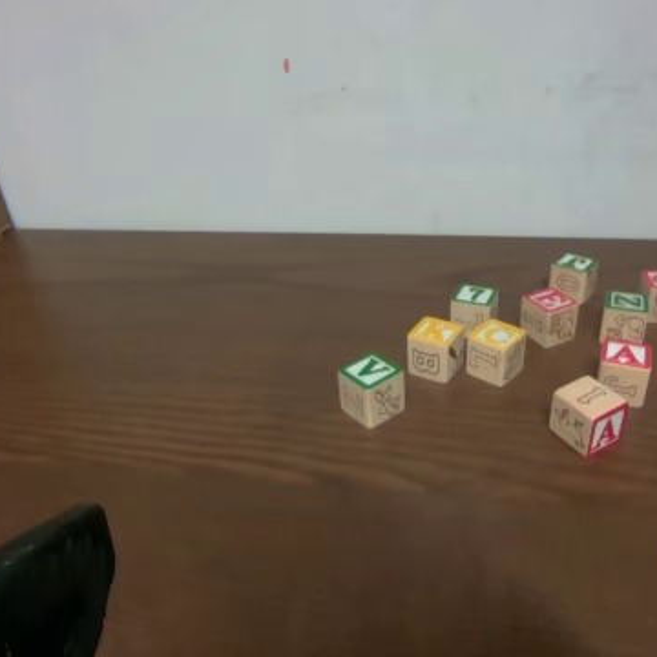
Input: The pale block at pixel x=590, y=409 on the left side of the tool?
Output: no
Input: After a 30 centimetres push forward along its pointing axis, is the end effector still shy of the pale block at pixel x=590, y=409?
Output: no
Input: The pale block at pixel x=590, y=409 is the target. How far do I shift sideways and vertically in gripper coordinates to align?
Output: 11.1 centimetres to the right; 11.0 centimetres down
